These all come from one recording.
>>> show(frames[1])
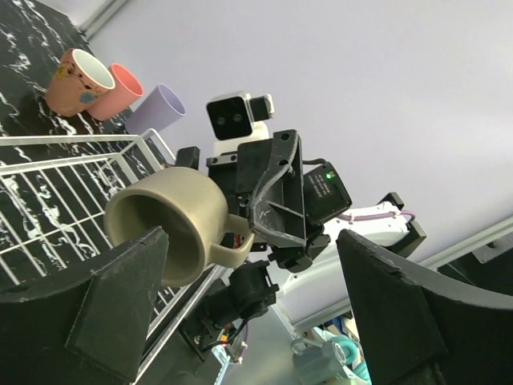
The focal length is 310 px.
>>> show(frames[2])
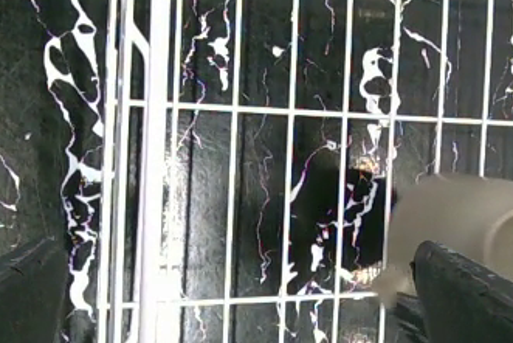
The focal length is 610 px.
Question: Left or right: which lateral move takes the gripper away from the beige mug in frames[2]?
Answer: left

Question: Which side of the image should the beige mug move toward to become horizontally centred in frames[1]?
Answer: right

